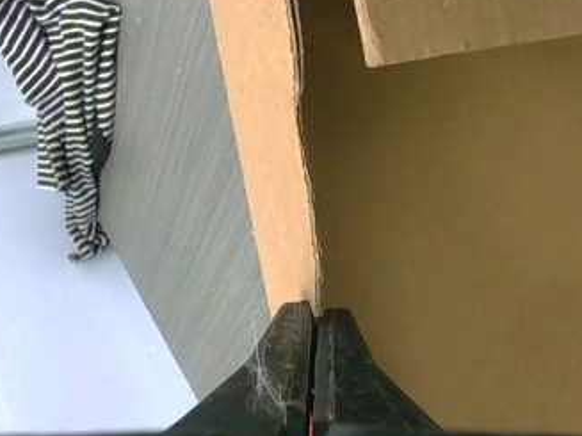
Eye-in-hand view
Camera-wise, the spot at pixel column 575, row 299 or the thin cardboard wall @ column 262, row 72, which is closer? thin cardboard wall @ column 262, row 72
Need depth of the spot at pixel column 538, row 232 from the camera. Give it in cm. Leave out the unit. 24.0
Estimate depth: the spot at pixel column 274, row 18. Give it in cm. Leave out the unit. 14.0
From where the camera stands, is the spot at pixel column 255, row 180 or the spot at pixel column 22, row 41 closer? spot at pixel column 255, row 180
